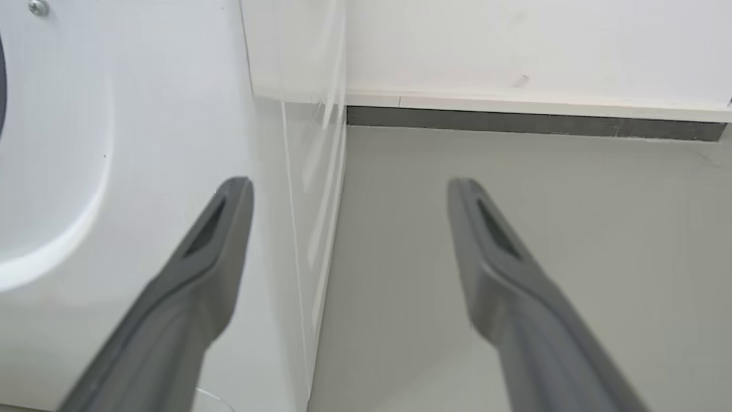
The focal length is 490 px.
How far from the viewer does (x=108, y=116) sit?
237mm

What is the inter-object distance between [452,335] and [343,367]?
138mm

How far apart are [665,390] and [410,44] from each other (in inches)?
23.52

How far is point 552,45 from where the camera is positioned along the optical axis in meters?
0.806

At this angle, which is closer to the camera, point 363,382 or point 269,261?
point 269,261

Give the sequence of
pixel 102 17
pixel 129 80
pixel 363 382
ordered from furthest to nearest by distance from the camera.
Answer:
1. pixel 363 382
2. pixel 129 80
3. pixel 102 17

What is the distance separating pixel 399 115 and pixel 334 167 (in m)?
0.315

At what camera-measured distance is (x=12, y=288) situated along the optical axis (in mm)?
343

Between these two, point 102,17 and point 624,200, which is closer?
point 102,17

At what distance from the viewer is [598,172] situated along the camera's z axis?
849mm

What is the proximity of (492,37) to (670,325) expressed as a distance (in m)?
0.487

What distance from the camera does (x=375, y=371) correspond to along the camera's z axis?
0.587 metres

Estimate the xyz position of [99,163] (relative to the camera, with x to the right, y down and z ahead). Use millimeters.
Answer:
(-151, -24, 270)

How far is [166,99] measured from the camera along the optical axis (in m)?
0.225

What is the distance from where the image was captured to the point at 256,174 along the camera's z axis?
0.258m

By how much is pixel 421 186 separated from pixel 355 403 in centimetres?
37.6

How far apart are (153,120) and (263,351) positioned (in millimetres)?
211

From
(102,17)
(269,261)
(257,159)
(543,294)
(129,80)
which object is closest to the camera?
(543,294)

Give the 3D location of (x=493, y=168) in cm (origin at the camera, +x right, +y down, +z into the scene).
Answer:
(21.5, -6.6, 85.5)

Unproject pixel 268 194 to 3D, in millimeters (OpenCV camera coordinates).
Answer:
(-55, -7, 275)

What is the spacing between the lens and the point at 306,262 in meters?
0.437

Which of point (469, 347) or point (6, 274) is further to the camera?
point (469, 347)

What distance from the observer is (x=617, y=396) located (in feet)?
0.224
